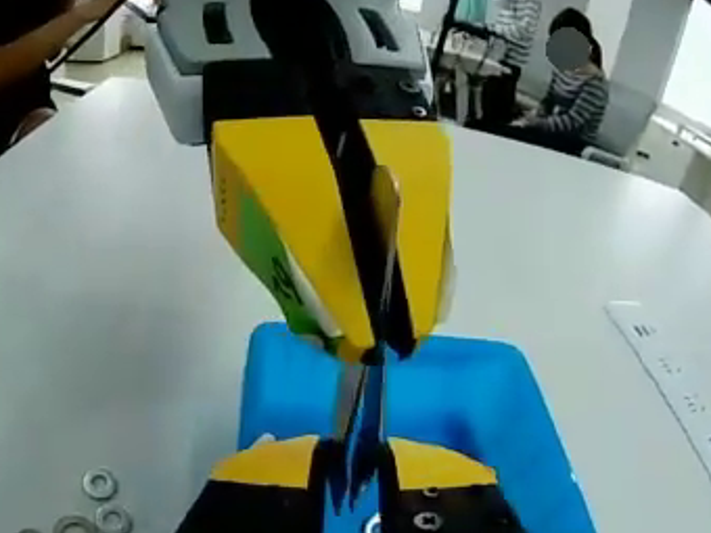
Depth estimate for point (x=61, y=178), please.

approx. 322 mm

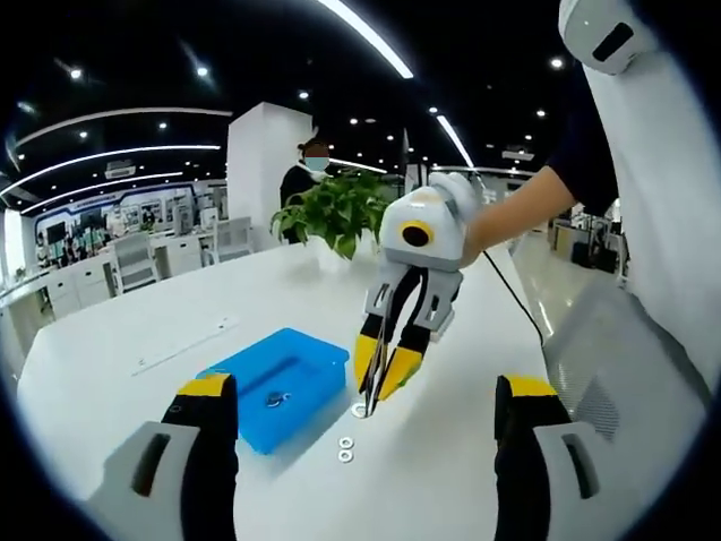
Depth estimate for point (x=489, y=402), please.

approx. 240 mm

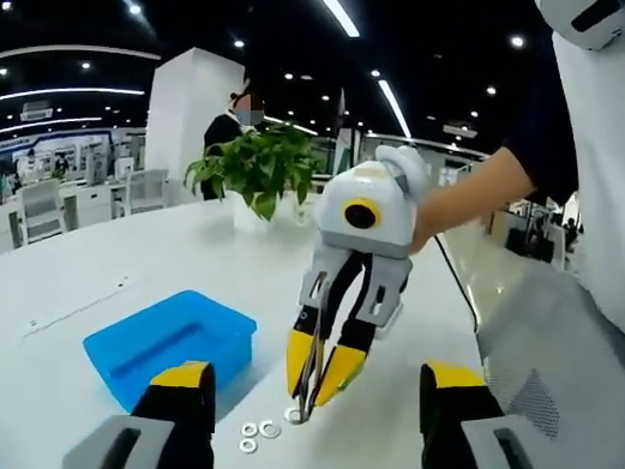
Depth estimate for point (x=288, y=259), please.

approx. 589 mm

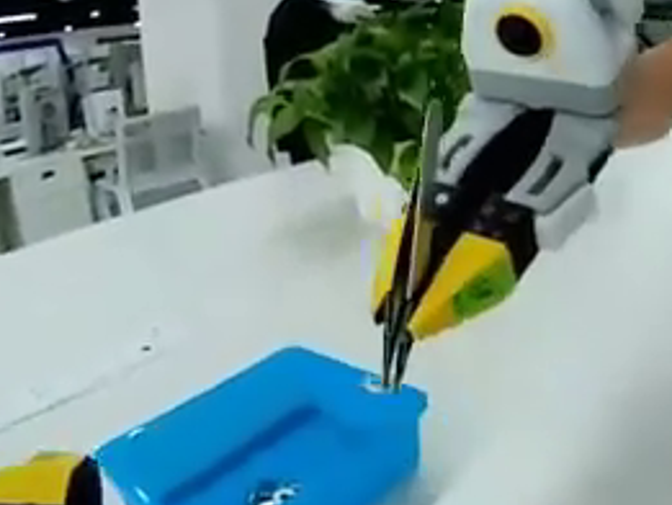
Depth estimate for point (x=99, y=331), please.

approx. 559 mm

